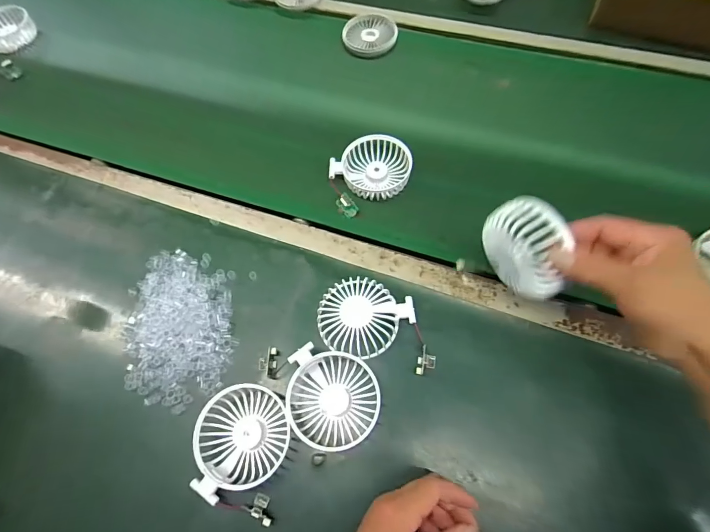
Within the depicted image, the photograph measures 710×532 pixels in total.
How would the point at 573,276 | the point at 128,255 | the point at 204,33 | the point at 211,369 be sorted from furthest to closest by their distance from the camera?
the point at 204,33 → the point at 128,255 → the point at 211,369 → the point at 573,276

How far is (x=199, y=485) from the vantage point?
0.35m

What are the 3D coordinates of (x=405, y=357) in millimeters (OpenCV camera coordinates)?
(55, 99, 409)

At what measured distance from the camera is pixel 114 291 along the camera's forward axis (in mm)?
457

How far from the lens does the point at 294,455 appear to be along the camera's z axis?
37.7cm

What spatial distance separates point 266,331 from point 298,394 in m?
0.08

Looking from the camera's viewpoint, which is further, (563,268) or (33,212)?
(33,212)

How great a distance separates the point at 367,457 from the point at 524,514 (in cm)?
15.2

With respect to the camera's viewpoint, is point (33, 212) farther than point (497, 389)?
Yes

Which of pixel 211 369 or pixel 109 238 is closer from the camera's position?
pixel 211 369

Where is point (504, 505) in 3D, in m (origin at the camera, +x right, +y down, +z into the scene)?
(0.140, 0.225, 0.355)

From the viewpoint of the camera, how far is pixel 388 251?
464mm

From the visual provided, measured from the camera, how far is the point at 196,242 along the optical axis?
1.563 ft

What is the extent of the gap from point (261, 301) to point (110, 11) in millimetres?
759

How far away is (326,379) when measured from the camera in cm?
39.8

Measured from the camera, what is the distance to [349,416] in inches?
15.03

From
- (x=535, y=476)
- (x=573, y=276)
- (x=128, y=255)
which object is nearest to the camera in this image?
(x=573, y=276)

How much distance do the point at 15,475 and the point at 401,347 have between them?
41.9 centimetres

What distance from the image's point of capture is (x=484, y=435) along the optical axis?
1.247ft

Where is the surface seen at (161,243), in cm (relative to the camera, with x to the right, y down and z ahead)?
(-24.5, -2.9, 47.8)

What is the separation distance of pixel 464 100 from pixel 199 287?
51.9 centimetres

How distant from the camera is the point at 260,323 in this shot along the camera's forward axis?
42.8 cm

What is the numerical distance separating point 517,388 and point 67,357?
501 millimetres
